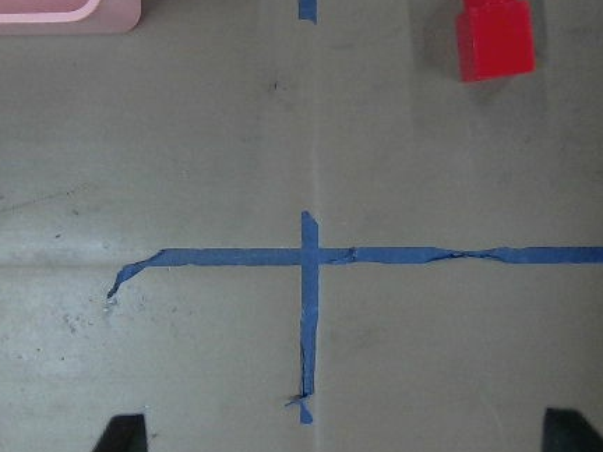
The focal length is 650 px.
Distance between end-effector fingertips and the red block? 23.8 cm
